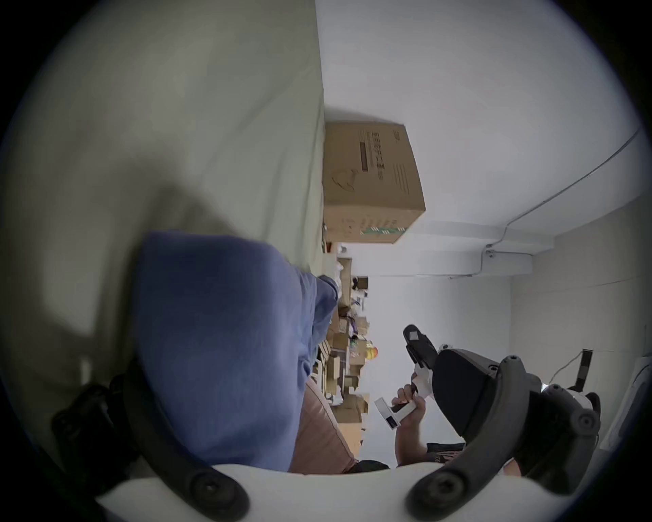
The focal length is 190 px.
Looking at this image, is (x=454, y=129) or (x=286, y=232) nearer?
(x=286, y=232)

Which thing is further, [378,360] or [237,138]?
[378,360]

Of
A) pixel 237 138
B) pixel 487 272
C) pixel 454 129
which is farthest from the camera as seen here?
pixel 487 272

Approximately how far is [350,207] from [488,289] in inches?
169.70

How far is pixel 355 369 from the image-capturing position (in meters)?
2.756

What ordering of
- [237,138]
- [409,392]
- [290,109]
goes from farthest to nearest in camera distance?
[409,392]
[290,109]
[237,138]

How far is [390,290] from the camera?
329.0 cm

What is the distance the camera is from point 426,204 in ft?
6.035

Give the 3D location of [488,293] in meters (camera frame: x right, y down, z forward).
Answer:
(3.563, 0.694, 3.221)

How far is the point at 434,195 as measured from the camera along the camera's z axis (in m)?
1.669

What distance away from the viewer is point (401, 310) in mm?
3226

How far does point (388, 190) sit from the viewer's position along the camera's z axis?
83.5 cm

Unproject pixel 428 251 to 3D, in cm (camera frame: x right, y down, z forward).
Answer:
(186.5, -18.0, 322.9)

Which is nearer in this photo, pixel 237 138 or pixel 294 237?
pixel 237 138

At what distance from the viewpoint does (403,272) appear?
317.8 cm

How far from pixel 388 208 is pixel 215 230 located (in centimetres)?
83.6

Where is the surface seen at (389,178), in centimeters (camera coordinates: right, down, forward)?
(30.5, -40.1, 84.9)

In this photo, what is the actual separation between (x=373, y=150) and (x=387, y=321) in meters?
2.930

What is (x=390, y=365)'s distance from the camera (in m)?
3.015

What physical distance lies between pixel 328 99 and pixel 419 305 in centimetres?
342.2

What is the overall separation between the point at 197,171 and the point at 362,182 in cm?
87.7

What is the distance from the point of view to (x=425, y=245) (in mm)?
2873

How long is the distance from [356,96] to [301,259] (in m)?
0.997
